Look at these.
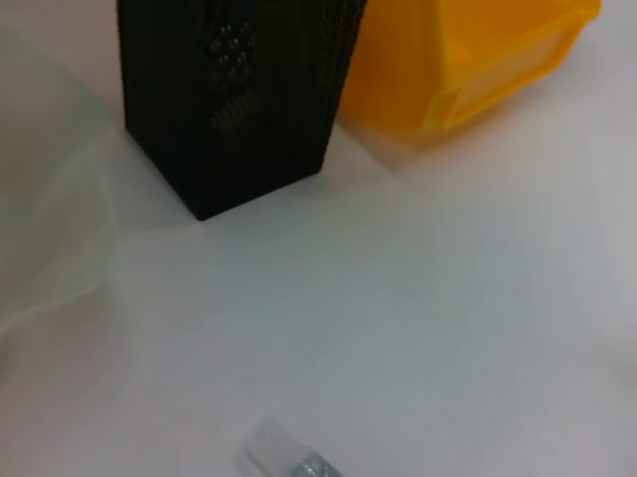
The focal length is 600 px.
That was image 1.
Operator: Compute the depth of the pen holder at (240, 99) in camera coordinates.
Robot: About 9.1in.
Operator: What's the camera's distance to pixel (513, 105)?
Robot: About 15.1in.
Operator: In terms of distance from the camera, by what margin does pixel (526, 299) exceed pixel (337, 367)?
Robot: About 1.6in.
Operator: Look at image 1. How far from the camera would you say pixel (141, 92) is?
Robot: About 10.6in.
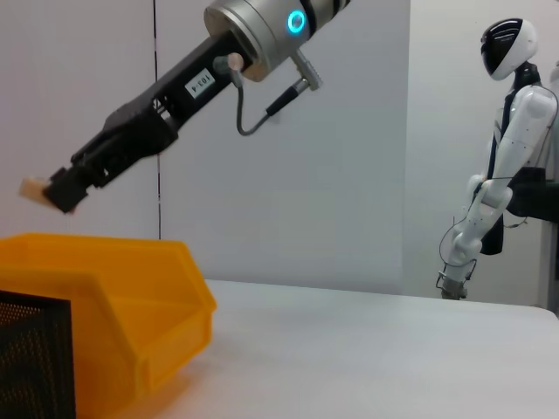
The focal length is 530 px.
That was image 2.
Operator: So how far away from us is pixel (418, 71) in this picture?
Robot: About 99.0in.
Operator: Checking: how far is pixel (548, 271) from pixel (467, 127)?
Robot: About 30.2in.
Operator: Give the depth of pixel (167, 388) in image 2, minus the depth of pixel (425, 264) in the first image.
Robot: 7.8in.
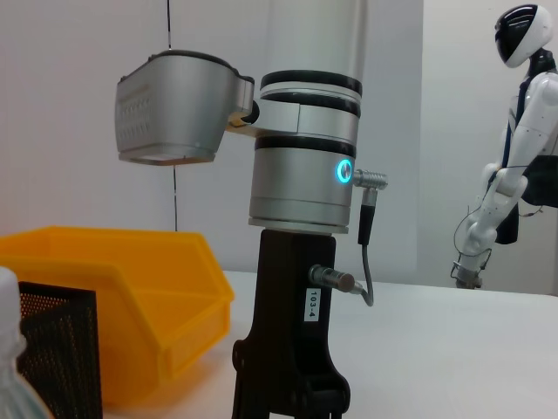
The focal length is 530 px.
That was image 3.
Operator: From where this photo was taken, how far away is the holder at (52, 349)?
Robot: About 13.0in.
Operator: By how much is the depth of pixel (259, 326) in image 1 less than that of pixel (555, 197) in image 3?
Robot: 67.3in.
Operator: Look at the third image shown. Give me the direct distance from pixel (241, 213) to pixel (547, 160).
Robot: About 58.2in.
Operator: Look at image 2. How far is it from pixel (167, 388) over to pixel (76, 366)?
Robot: About 3.8in.
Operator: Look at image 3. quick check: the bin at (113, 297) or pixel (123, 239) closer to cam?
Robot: The bin at (113, 297).
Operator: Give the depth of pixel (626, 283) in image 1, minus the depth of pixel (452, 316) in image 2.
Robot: -15.0in.
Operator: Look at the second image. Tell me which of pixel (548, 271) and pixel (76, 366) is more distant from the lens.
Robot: Pixel (548, 271).
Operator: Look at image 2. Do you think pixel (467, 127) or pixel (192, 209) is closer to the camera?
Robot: Pixel (192, 209).
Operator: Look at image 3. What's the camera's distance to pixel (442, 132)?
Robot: About 100.4in.
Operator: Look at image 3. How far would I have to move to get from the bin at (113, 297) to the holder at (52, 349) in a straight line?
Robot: About 3.1in.
